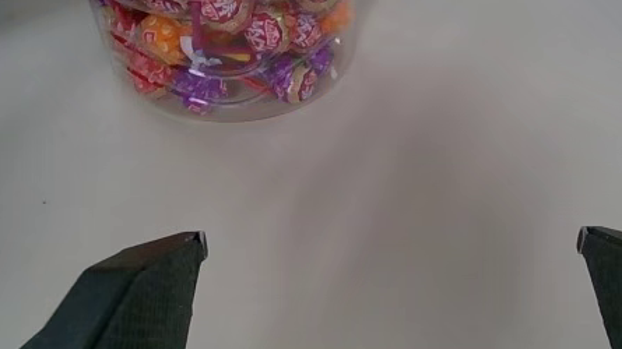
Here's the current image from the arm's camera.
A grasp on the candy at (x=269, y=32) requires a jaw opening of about 1.7 centimetres.
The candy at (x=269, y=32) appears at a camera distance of 21.1 centimetres.
